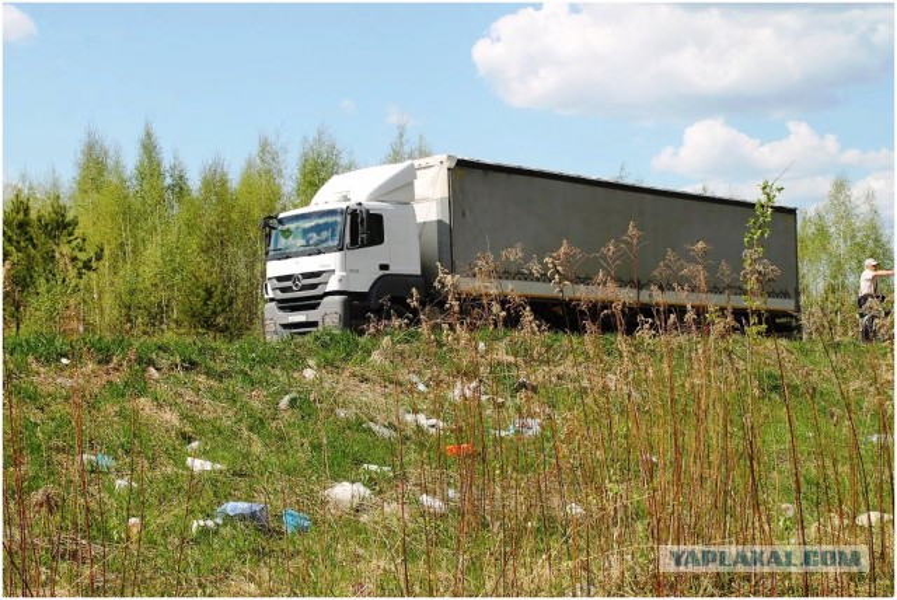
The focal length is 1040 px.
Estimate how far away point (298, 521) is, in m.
5.32
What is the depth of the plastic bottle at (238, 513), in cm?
571.9
